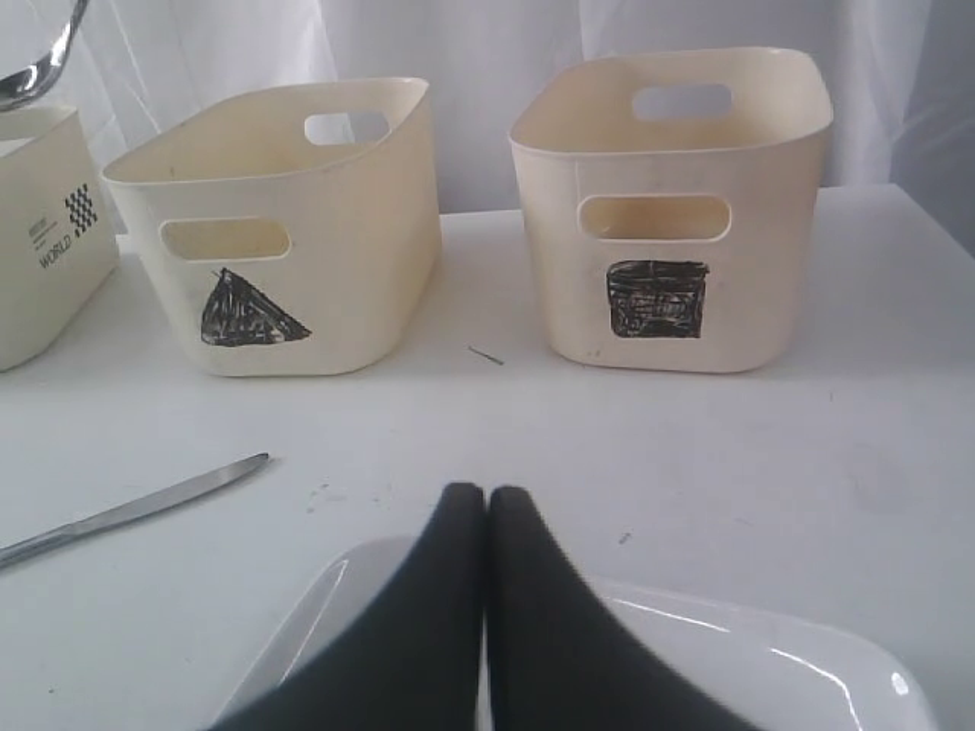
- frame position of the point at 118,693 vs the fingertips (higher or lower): lower
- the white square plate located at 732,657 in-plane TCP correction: right 107 mm and down 166 mm
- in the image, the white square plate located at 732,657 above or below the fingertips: below
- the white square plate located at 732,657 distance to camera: 322 mm
